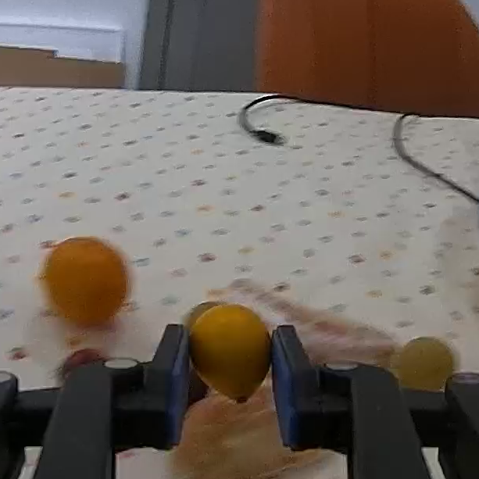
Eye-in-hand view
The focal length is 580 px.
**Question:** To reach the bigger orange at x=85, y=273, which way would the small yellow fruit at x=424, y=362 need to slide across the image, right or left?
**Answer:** Left

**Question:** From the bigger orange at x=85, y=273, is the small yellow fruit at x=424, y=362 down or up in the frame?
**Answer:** Down

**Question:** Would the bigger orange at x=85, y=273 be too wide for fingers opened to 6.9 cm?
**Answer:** No

